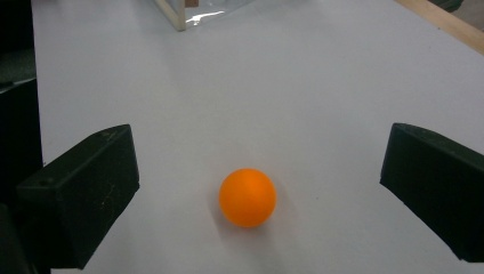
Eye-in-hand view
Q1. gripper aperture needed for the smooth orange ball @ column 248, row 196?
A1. Roughly 3.8 centimeters.

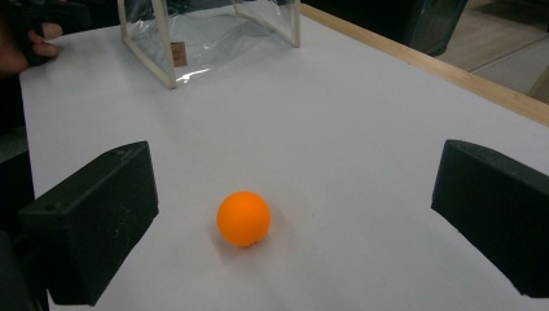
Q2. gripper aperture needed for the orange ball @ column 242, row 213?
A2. Roughly 3.7 centimeters.

